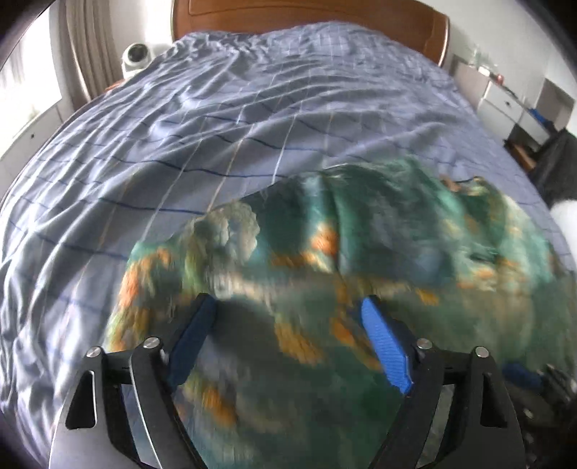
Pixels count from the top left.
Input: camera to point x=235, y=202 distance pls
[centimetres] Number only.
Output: 15.5
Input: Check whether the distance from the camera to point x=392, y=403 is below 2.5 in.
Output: Nope
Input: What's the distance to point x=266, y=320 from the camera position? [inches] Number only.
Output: 4.3
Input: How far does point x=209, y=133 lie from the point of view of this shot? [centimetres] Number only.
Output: 23.3
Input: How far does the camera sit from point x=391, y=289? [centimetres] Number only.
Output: 13.3
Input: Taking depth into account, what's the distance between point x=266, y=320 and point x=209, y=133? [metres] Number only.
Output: 0.224
